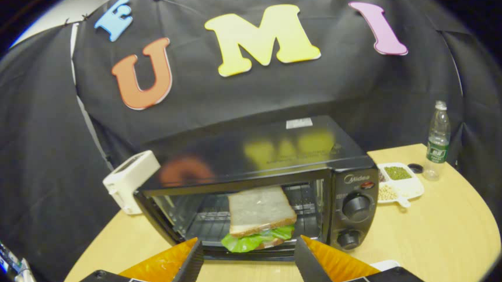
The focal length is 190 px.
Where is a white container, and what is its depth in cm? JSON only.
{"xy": [135, 171], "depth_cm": 51.6}
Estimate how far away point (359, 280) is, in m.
0.064
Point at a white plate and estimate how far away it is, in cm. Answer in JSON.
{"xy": [404, 191], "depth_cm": 32.1}
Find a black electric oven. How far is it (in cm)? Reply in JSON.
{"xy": [298, 154], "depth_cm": 24.4}
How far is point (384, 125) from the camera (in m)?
0.558
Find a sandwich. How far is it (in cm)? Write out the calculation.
Pixel: (262, 212)
Endpoints: (230, 224), (294, 211)
Size in pixels = √((294 − 230)² + (224 − 211)²) = 65 px
Real size ≈ 11.3 cm
Depth = focal length × real size ÷ size in pixels = 190 × 11.3 ÷ 65 = 33.0 cm
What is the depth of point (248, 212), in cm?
33.0
